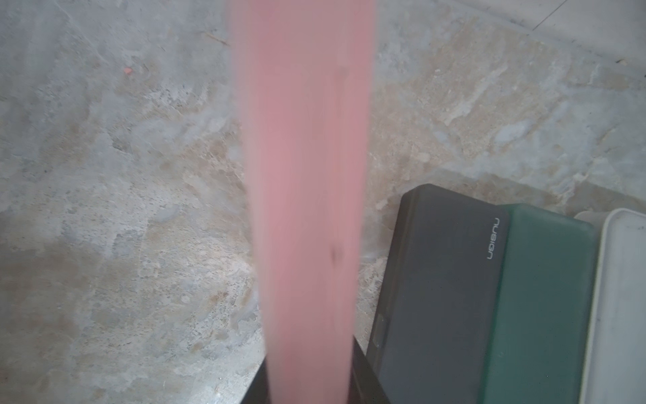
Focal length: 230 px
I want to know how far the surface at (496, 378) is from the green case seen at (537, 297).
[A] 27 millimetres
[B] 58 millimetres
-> B
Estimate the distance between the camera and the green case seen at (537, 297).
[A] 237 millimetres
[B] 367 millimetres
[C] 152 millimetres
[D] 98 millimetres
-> C
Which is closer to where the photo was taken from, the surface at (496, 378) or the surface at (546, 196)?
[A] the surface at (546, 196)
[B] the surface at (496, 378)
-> B
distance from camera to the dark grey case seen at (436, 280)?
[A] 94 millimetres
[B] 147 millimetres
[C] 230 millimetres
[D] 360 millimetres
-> B
